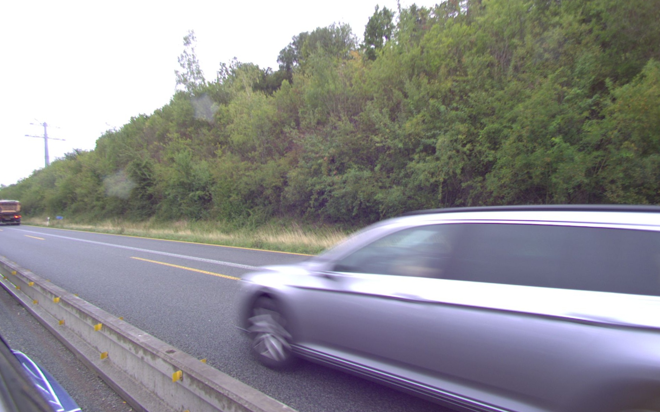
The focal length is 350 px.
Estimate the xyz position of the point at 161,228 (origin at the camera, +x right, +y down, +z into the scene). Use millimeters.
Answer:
(-12088, 1604, 24831)

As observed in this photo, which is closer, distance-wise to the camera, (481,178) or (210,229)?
(481,178)

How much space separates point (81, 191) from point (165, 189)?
26545mm

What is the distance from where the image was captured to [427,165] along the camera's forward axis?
40.2 feet

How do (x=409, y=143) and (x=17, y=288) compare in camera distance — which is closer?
(x=17, y=288)

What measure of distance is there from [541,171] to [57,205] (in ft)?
182

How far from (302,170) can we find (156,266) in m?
10.1

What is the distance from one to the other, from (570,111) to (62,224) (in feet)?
159

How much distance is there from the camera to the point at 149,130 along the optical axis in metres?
43.8

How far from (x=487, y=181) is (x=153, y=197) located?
26.1m

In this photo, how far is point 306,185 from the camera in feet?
52.7

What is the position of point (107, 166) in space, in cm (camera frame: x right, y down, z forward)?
(-2804, -486, 4355)

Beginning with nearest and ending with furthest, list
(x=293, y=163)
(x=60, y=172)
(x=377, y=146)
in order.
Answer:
(x=377, y=146) → (x=293, y=163) → (x=60, y=172)

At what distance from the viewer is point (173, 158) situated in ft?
94.9

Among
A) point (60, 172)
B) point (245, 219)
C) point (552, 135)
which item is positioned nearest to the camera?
point (552, 135)

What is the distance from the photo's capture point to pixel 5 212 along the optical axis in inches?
1598

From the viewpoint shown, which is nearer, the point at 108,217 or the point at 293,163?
the point at 293,163

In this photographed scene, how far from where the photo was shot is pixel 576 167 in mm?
9187

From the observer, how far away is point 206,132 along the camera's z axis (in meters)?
30.2

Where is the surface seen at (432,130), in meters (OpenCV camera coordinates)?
(3.94, -2.86, 13.63)

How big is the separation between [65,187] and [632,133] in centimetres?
5439

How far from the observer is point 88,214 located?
38.6m

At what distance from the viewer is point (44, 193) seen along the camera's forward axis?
5720 centimetres
